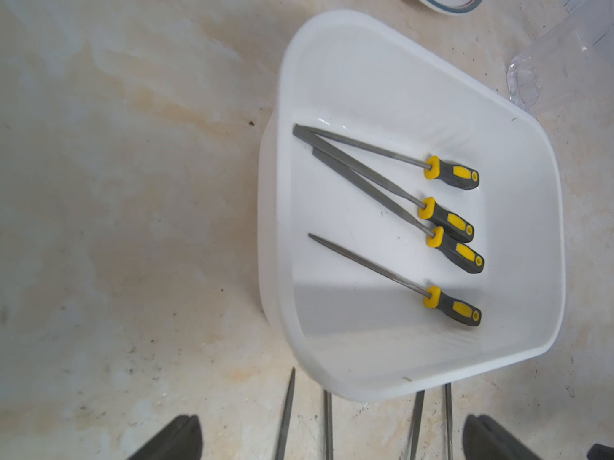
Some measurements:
Sighting down the gripper, is the yellow-and-black handle located at (453, 173) within 0.05 meters of that line?
Answer:
nope
For this image, determine the depth of the yellow-and-black handle located at (453, 173).
Answer:
0.232 meters
